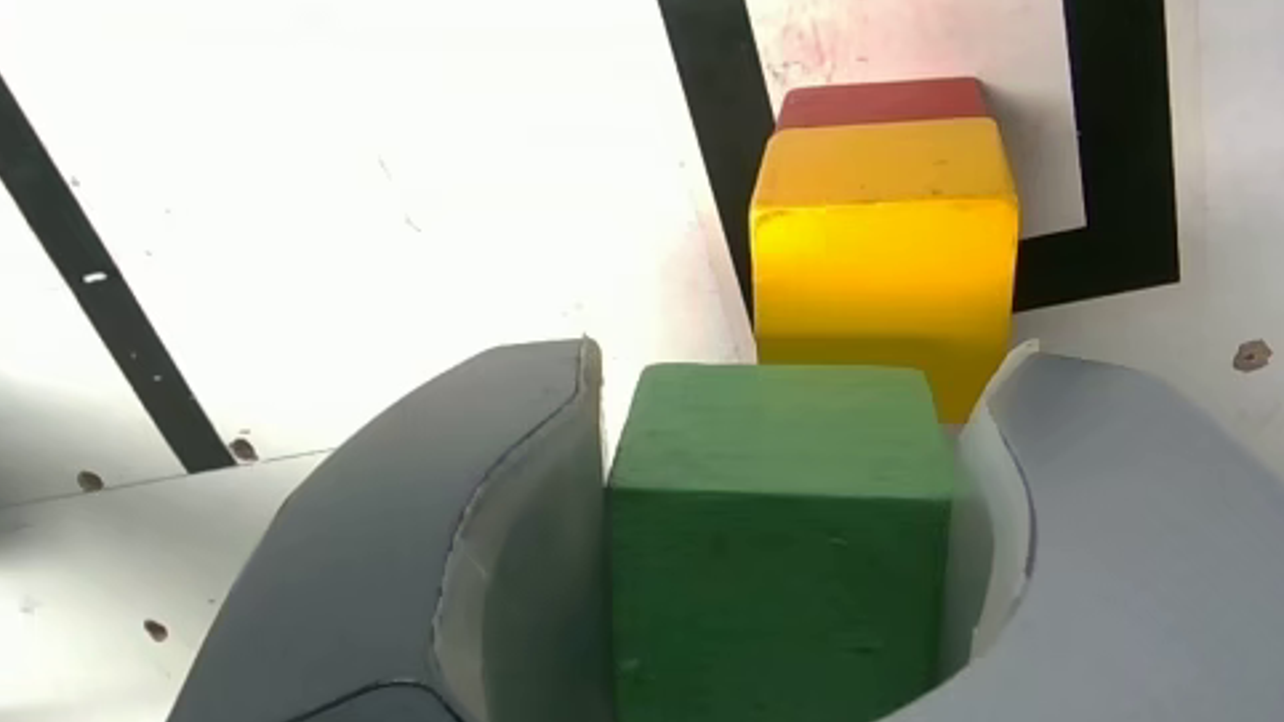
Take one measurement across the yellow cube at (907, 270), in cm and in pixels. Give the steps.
Physical size ≈ 3.7 cm
Edges: (755, 270), (1013, 270)
Size in pixels = 1013 − 755 = 258 px
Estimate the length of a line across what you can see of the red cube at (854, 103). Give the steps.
Physical size ≈ 4.0 cm
Edges: (780, 109), (985, 95)
Size in pixels = √((985 − 780)² + (109 − 95)²) = 205 px
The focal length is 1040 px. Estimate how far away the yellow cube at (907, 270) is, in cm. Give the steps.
Distance from the camera = focal length × physical size ÷ size in pixels = 1040 × 3.7 ÷ 258 = 14.9 cm
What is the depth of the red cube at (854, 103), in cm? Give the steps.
Distance from the camera = focal length × physical size ÷ size in pixels = 1040 × 4.0 ÷ 205 = 20.3 cm
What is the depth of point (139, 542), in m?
0.358
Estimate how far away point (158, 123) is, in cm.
26.6
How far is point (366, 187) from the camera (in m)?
0.264
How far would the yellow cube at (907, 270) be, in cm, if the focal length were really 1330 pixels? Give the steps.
Distance from the camera = focal length × physical size ÷ size in pixels = 1330 × 3.7 ÷ 258 = 19.1 cm
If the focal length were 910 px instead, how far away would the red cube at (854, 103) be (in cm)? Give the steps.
Distance from the camera = focal length × physical size ÷ size in pixels = 910 × 4.0 ÷ 205 = 17.8 cm
